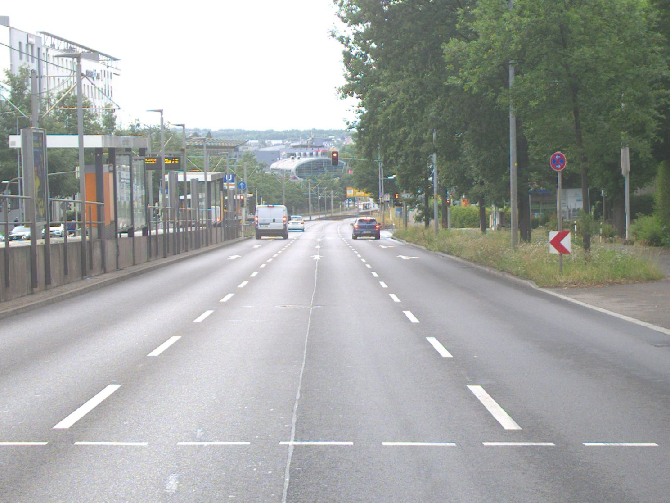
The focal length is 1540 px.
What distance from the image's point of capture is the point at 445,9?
44336 millimetres

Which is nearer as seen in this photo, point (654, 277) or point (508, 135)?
point (654, 277)

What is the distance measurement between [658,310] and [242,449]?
16587 mm

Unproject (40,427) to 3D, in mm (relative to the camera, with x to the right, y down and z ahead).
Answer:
(-2180, 1295, 11432)

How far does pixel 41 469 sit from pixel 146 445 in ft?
4.07

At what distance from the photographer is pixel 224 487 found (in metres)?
9.03

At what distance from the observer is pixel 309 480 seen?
9189 mm

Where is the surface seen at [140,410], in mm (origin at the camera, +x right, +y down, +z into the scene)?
(-1584, 1280, 12538)

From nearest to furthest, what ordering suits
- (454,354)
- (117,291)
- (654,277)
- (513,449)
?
(513,449), (454,354), (117,291), (654,277)

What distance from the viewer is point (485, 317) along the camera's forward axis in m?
24.7

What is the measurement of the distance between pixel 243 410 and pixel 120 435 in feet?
5.67

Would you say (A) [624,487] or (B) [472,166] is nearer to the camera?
(A) [624,487]

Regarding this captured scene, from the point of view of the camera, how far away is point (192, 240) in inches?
2299

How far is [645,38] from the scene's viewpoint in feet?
119

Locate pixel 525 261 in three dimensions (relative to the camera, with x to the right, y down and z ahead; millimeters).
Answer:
(4924, 258, 39750)

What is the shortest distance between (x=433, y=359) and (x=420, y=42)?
27428mm

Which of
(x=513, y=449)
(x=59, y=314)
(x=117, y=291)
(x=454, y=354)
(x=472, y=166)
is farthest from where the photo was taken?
(x=472, y=166)

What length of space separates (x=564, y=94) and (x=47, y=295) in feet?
49.3

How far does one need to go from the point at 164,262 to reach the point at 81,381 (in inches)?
1202

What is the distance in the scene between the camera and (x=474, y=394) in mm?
13829

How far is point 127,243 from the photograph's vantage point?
40.6 m

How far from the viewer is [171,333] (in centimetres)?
2095

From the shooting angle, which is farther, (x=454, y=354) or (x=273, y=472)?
(x=454, y=354)
